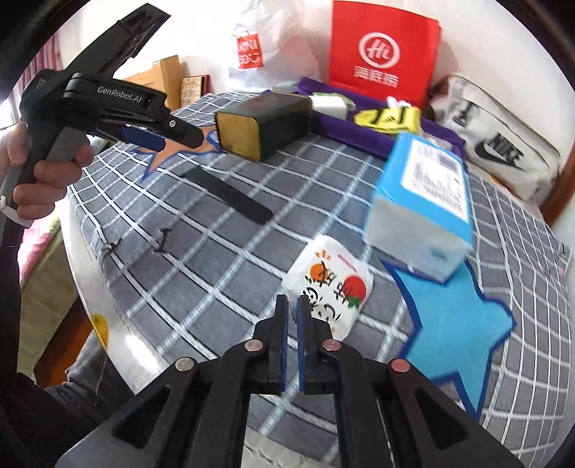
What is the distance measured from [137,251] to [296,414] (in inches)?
7.60

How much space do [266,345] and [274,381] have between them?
0.018 m

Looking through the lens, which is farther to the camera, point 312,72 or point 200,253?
point 312,72

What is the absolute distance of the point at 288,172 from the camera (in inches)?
9.82

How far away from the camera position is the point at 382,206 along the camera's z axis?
15.2 centimetres

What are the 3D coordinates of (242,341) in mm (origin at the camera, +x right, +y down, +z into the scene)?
(-34, 65, 137)

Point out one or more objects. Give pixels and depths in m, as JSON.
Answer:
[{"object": "blue tissue pack", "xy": [424, 202], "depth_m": 0.144}, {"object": "white tissue pack", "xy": [329, 288], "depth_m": 0.133}]

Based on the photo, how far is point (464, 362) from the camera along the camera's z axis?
4.58 inches

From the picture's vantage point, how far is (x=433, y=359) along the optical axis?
0.405ft

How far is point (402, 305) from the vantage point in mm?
152

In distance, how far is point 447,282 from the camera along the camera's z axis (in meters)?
0.163

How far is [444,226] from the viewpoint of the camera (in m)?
0.133

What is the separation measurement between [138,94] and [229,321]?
6.53 inches

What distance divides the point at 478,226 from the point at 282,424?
30.0cm

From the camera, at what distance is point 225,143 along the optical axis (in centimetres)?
27.0

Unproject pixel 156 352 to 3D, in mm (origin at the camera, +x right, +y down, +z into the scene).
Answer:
(-98, 77, 124)

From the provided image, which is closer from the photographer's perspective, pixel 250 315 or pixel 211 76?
pixel 250 315

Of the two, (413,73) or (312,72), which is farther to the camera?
(312,72)
